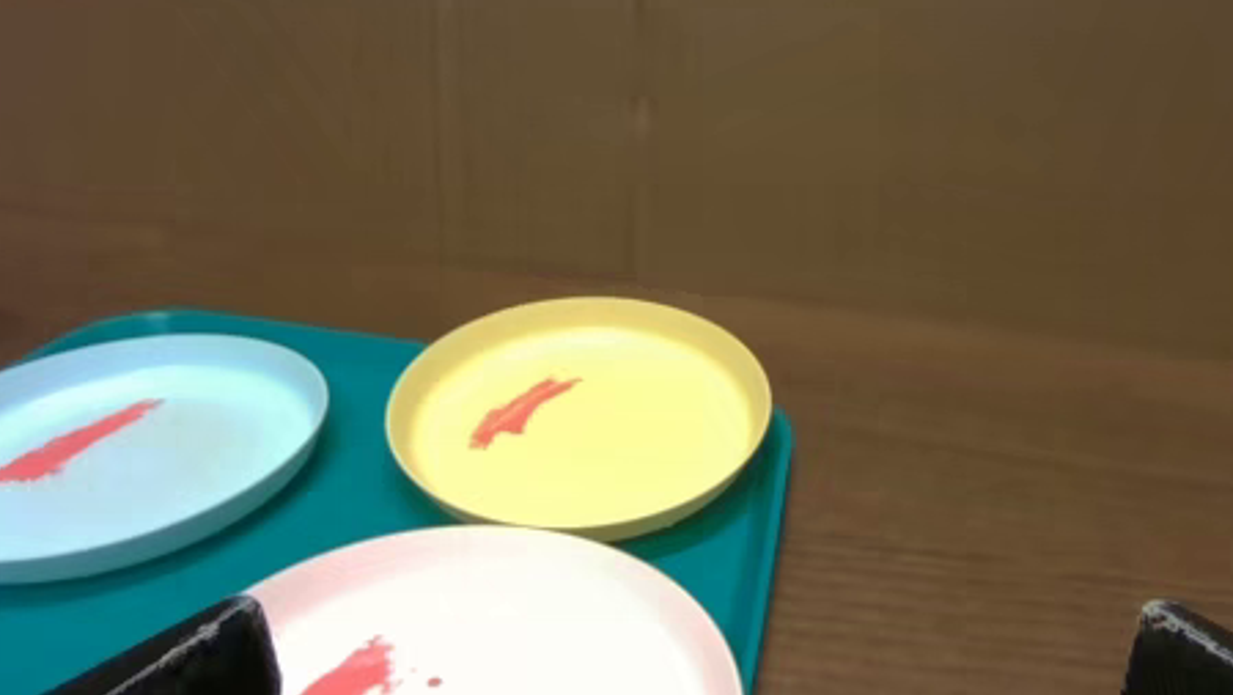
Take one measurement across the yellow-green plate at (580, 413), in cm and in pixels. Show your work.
Actual size ≈ 18.1 cm
Edge pixels: (397, 384), (758, 442)
Size in the image = √((758 - 397)² + (442 - 384)²) = 366 px
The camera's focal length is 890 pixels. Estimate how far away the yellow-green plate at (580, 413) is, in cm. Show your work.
Depth = focal length × actual size / size in the image = 890 × 18.1 / 366 = 44.0 cm
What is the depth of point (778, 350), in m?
0.561
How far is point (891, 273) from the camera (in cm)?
61.5
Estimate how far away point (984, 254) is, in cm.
59.8
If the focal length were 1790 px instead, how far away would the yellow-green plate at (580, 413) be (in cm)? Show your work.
Depth = focal length × actual size / size in the image = 1790 × 18.1 / 366 = 88.5 cm
